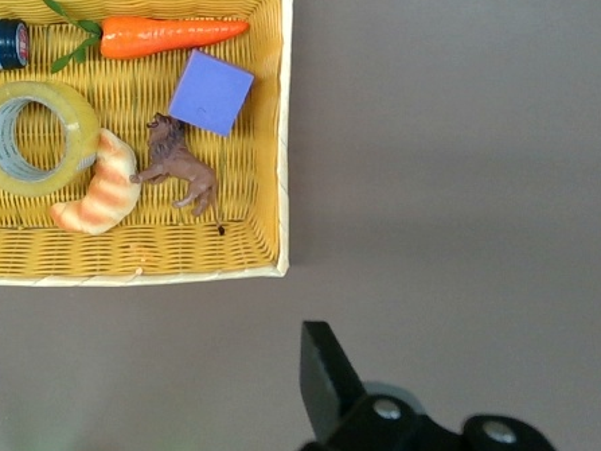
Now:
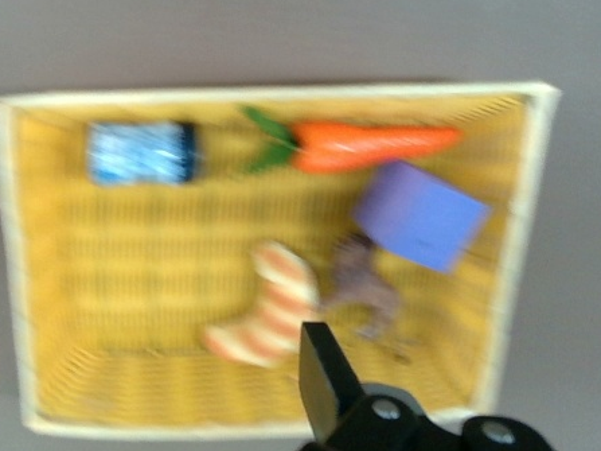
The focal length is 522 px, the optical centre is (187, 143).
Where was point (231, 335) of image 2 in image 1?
[74, 207]
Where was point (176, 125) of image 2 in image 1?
[2, 20]
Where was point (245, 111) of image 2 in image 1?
[45, 2]
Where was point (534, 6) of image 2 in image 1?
out of view
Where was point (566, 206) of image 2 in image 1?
[365, 94]
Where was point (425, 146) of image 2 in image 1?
[211, 34]
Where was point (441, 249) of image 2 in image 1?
[219, 115]
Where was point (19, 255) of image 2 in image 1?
out of view
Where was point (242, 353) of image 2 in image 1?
[81, 220]
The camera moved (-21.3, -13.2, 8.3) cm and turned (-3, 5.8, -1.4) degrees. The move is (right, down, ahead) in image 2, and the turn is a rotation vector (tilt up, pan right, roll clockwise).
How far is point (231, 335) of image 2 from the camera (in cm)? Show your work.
Match in image 1: (74, 207)
Lens distortion: small
Without the rotation = (74, 207) rotated by (3, -5.8, 1.4) degrees = (17, 177)
Parallax in x = 17 - 231 = -214 px
Pixels from centre = 17 - 187 = -170 px
Depth = (focal length * move right - pixels from centre * move ahead) / parallax = (522 * (-21.3) - (-170) * 8.3) / (-214) = (-11118.6 - (-1411)) / (-214) = -9707.6 / (-214) = 45.4 cm
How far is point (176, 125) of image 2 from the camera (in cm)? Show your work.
Match in image 1: (2, 20)
Lens distortion: small
Without the rotation = (2, 20) rotated by (3, -5.8, 1.4) degrees = (-60, -21)
Parallax in x = -60 - 176 = -236 px
Pixels from centre = -60 - 187 = -247 px
Depth = (focal length * move right - pixels from centre * move ahead) / parallax = (522 * (-21.3) - (-247) * 8.3) / (-236) = (-11118.6 - (-2050.1)) / (-236) = -9068.5 / (-236) = 38.4 cm
